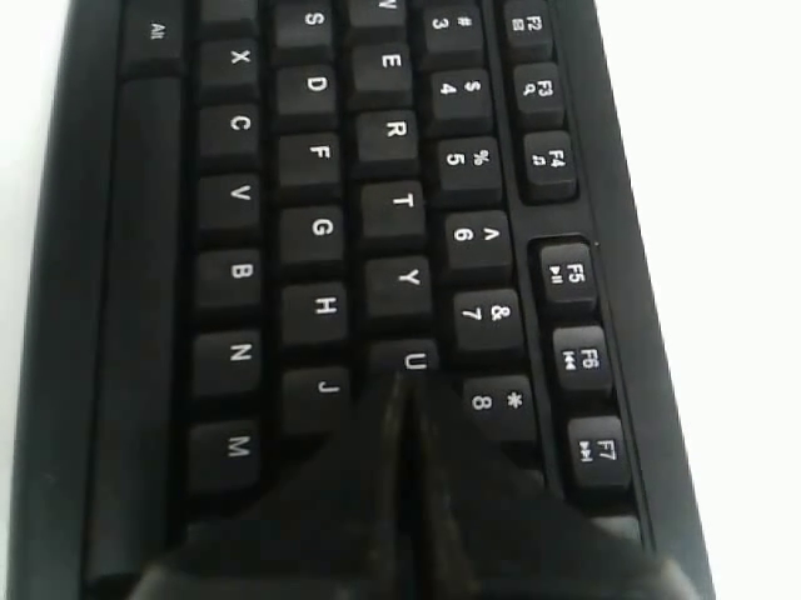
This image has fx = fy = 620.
Is the keyboard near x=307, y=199 beyond where the jaws end up after a 0.09 m advance along their pointing direction? Return JSON. Answer: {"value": false}
am I lined up on the keyboard to within 0.022 m
Return JSON. Answer: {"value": false}
